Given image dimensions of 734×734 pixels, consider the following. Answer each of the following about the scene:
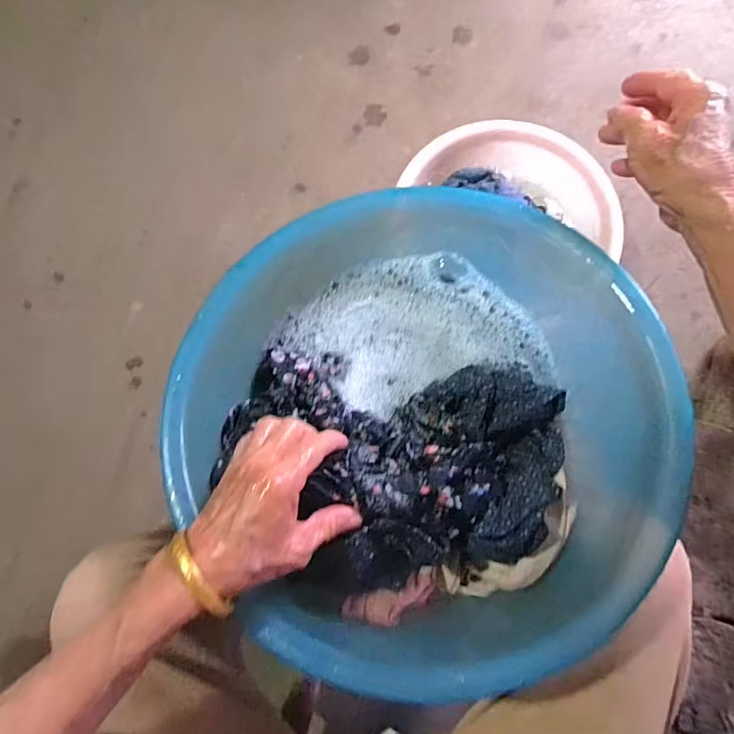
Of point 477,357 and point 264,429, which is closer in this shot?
point 264,429

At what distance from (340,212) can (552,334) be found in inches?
9.24

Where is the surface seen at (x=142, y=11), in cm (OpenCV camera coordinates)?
(-48.3, -76.3, 104.9)

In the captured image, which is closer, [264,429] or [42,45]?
[264,429]

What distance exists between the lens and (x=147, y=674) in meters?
0.410

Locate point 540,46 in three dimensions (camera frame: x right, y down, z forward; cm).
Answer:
(35.7, -66.0, 100.5)

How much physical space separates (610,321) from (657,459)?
0.115 m

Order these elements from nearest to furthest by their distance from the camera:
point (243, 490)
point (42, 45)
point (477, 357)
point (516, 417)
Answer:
point (243, 490) < point (516, 417) < point (477, 357) < point (42, 45)

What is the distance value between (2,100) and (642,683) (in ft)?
4.420

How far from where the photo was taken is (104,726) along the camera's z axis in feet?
1.261

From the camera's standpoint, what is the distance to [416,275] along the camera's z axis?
0.497 m

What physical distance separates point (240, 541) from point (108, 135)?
99.1 cm

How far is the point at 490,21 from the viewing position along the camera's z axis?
1.005 metres

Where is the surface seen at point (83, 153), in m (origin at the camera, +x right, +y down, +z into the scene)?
(-0.554, -0.417, 0.953)

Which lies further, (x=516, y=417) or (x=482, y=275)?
(x=482, y=275)

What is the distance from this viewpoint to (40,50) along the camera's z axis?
3.362ft

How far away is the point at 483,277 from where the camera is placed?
1.612 ft

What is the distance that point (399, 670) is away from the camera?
1.037ft

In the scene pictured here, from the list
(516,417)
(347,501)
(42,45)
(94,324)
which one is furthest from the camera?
(42,45)

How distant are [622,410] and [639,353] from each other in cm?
5.1

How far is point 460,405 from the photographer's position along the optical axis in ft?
1.439

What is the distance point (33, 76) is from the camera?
997 mm

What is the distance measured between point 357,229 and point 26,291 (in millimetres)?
763
